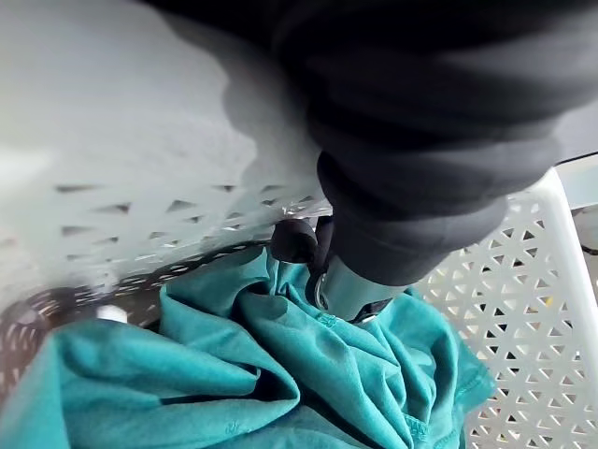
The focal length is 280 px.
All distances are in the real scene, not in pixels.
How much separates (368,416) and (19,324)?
136mm

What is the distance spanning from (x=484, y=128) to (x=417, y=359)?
0.534ft

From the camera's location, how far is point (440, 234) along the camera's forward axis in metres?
0.061

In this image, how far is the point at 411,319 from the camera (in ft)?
0.577

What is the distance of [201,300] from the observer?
0.119m

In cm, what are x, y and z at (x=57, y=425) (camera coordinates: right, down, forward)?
(-6.8, 5.3, 7.6)

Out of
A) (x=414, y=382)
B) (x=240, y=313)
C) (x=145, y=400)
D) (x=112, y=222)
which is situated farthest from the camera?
(x=414, y=382)

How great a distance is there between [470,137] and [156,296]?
0.466 ft

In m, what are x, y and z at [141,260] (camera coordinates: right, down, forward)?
(-0.058, 0.010, 0.100)

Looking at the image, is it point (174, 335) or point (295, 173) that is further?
point (174, 335)

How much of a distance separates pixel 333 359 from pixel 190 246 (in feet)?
0.236

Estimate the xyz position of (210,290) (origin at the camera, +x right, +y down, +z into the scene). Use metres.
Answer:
(-0.040, 0.024, 0.119)

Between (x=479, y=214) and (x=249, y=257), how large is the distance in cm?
8.8

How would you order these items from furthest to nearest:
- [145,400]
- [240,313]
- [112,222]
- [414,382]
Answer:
[414,382]
[240,313]
[145,400]
[112,222]

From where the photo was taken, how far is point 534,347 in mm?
164

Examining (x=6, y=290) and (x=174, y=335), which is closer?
(x=6, y=290)

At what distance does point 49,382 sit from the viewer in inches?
3.13

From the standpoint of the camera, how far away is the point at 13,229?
6.1 centimetres

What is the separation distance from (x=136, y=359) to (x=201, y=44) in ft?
0.315

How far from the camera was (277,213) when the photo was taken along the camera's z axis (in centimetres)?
10.0

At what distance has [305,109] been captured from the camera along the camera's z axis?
0.059 metres

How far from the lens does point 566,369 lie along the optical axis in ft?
0.508

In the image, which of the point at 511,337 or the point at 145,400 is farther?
the point at 511,337
